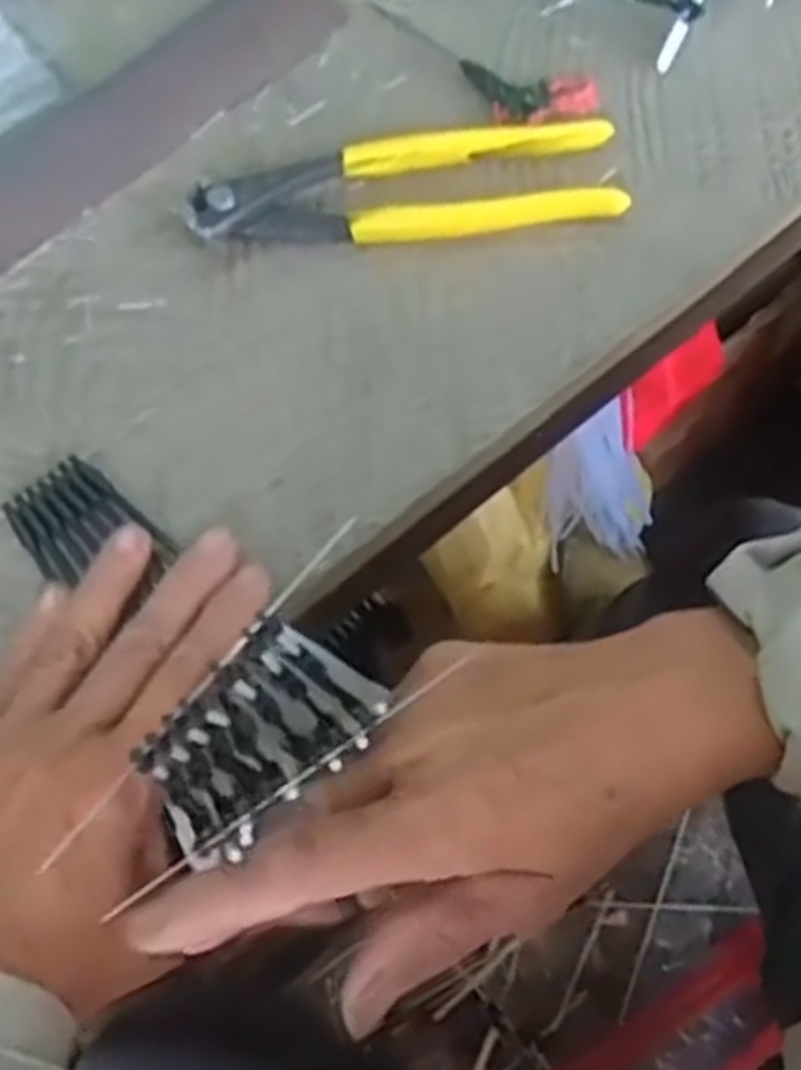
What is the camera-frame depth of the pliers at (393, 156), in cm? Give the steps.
Edge pixels: (187, 222), (565, 192)
True size across the line of sight ≈ 14.7 cm
Size in the image = sqrt((565 - 187)^2 + (222 - 192)^2) = 379 px
Focal length ≈ 1070 px
Distance = focal length * true size / size in the image = 1070 * 14.7 / 379 = 41.5 cm
